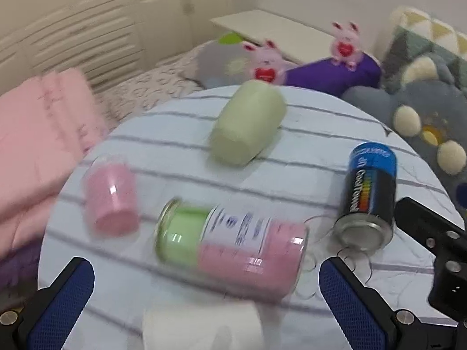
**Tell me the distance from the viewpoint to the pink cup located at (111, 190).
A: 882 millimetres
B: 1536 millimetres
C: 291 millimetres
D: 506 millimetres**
C

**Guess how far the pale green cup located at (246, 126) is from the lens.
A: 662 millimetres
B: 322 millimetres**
B

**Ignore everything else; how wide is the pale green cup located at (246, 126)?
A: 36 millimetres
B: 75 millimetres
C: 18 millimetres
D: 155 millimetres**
B

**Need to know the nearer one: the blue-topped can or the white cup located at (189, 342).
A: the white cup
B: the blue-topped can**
A

